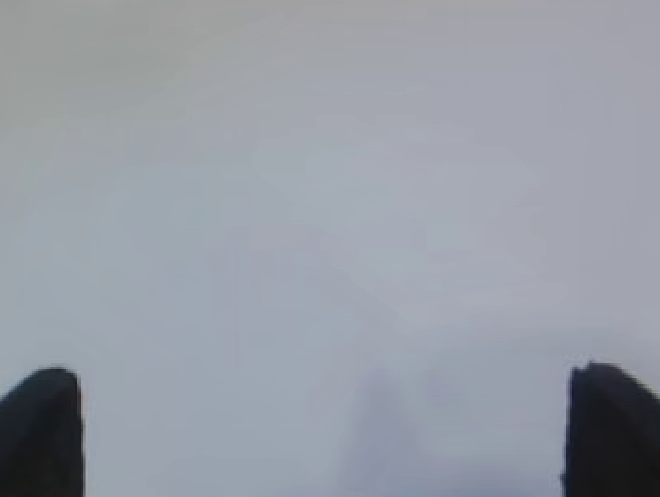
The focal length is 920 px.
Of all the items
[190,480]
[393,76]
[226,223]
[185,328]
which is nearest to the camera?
[190,480]

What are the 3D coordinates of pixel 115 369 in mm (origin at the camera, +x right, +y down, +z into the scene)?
(-86, 49, 375)

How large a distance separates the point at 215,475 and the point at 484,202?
0.563ft

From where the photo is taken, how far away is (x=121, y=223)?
0.42 metres

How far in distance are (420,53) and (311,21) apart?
63mm

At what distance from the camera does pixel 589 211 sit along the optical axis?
0.42 metres

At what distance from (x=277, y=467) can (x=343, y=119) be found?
0.588 feet

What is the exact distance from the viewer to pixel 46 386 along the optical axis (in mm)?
111

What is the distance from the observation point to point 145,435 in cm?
35.9

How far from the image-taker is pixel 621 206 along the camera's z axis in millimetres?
425

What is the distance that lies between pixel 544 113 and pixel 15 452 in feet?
1.30

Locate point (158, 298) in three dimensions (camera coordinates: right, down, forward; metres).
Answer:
(-0.073, 0.021, 0.394)

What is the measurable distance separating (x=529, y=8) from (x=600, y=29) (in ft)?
0.13

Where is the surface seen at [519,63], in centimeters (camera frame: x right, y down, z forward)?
(9.8, -9.6, 47.7)

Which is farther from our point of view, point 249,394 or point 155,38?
point 155,38

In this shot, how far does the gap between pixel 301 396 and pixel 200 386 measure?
0.04 meters

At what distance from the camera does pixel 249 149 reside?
0.44m

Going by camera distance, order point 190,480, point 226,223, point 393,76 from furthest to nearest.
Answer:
point 393,76
point 226,223
point 190,480

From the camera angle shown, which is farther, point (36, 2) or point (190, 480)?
point (36, 2)

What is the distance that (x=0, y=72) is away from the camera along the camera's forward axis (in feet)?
1.54

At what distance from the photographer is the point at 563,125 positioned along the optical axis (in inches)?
17.83

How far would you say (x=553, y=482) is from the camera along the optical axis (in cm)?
35.2

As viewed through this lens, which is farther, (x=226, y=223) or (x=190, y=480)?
(x=226, y=223)
